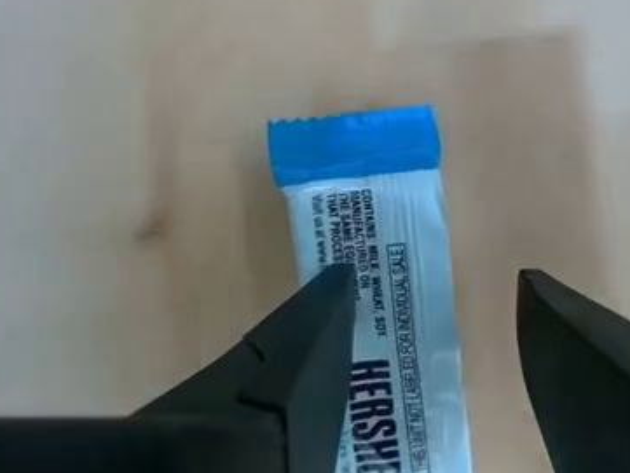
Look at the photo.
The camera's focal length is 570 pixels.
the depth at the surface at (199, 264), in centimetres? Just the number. 10.9
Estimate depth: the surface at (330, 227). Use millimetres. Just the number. 97
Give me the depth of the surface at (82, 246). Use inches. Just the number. 4.3
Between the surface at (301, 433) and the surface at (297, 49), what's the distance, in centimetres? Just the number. 6.8
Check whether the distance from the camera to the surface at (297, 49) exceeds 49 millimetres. Yes
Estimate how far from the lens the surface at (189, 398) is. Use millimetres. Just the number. 64
